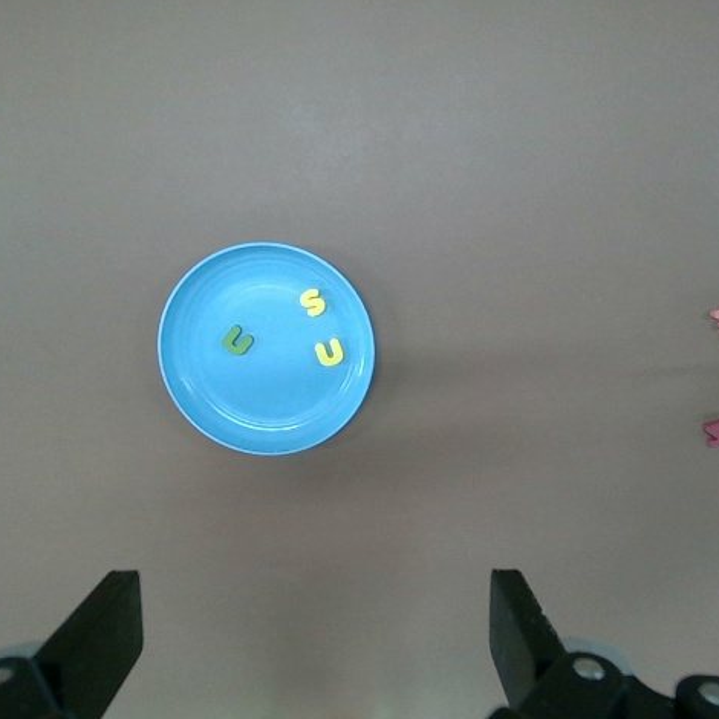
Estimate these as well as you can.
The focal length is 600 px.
How should I move — left/right, up/down — so the gripper aims at the blue plate at x=266, y=335, in centimeters? You'd go 7.3 centimeters left and 4.9 centimeters up.
if the hand moves 20 centimeters straight ahead, does it still fall short of the blue plate at x=266, y=335 Yes
